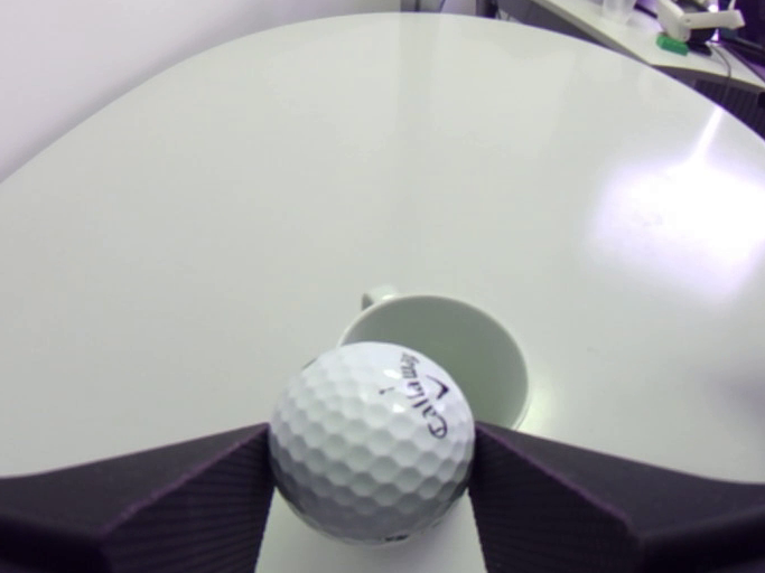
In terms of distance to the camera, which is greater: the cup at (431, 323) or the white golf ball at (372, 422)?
cup
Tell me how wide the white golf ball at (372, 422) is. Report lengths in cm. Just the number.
4.8
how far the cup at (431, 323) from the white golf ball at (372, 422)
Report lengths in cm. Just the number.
12.5
